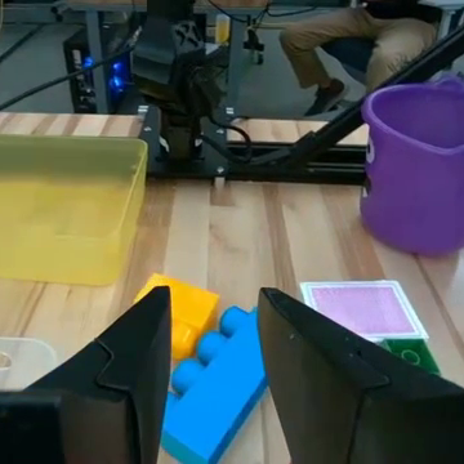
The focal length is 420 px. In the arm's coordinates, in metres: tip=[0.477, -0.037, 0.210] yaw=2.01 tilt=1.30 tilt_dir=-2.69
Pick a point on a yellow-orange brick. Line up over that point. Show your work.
Yellow-orange brick: at (184, 316)
Going straight down, the gripper lands: below the picture
Gap right in the picture: about -0.011 m
Gap up in the picture: about 0.163 m
Picture right, in the arm's axes = (cos(yaw), sin(yaw)) = (cos(2.01), sin(2.01)) = (-0.425, 0.905)
Picture up, in the arm's axes = (-sin(yaw), cos(yaw)) = (-0.905, -0.425)
Move = gap right * picture right + gap up * picture up = -0.011 * (-0.425, 0.905) + 0.163 * (-0.905, -0.425) = (-0.143, -0.079) m
Goal = tip + move = (0.477, -0.037) + (-0.143, -0.079) = (0.334, -0.116) m
Length of the move = sqrt((-0.143)^2 + (-0.079)^2) = 0.163 m
Lined up to begin with (within 0.02 m)? 0.163 >= 0.02, so no
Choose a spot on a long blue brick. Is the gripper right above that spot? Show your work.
Long blue brick: at (219, 379)
Going straight down, the gripper lands: below the picture
Gap right in the picture: about 0.013 m
Gap up in the picture: about 0.103 m
Picture right, in the arm's axes = (cos(yaw), sin(yaw)) = (cos(2.01), sin(2.01)) = (-0.425, 0.905)
Picture up, in the arm's axes = (-sin(yaw), cos(yaw)) = (-0.905, -0.425)
Move = gap right * picture right + gap up * picture up = 0.013 * (-0.425, 0.905) + 0.103 * (-0.905, -0.425) = (-0.099, -0.032) m
Goal = tip + move = (0.477, -0.037) + (-0.099, -0.032) = (0.378, -0.069) m
Length of the move = sqrt((-0.099)^2 + (-0.032)^2) = 0.104 m
Lined up (within 0.02 m)? 0.104 >= 0.02, so no
